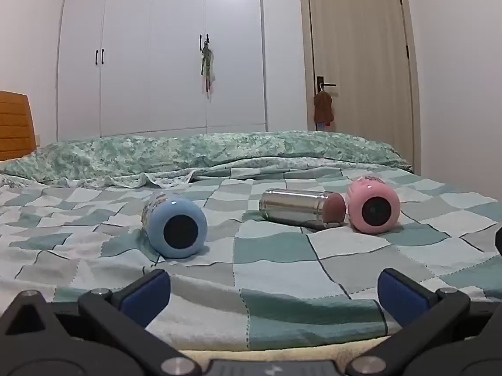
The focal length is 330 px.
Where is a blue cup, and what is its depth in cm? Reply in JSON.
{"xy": [175, 225], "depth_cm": 39.3}
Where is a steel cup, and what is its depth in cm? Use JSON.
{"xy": [298, 208], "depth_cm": 51.9}
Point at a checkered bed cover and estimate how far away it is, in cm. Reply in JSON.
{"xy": [276, 249], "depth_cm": 41.5}
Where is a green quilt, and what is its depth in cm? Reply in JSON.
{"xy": [211, 155], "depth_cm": 115.8}
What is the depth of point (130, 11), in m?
2.10
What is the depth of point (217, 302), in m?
0.26
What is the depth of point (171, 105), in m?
2.25
